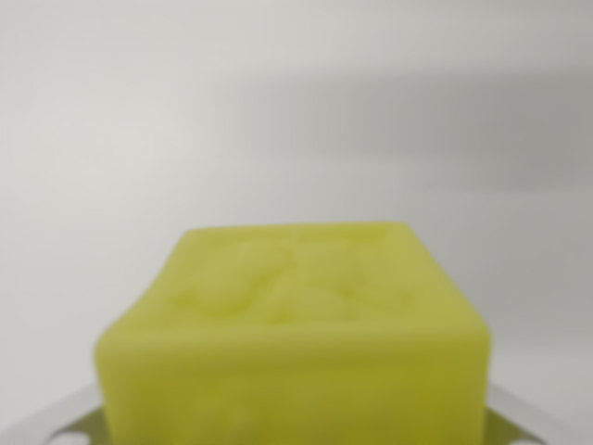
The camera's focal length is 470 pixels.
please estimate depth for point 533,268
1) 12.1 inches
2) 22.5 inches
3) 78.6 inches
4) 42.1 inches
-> 1
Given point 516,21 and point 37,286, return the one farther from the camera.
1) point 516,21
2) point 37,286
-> 2
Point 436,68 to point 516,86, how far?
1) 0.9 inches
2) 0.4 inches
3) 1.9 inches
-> 3
